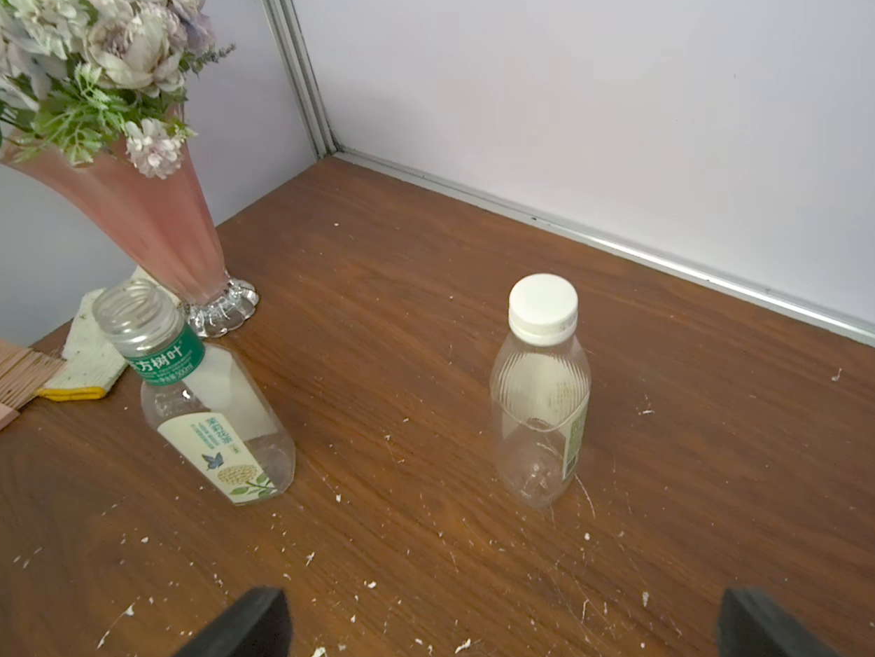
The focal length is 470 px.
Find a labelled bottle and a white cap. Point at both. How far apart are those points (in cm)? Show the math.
Labelled bottle: pixel (204, 405), depth ≈ 33.1 cm
White cap: pixel (540, 294), depth ≈ 28.3 cm
Difference in the image plane ≈ 24.1 cm
Depth difference = 33.1 − 28.3 = 4.8 cm
Total distance = √(difference in the image plane² + depth difference²) = √(24.1² + 4.8²) = 24.6 cm
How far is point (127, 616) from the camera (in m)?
0.37
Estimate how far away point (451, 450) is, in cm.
45.0
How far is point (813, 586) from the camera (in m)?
0.36
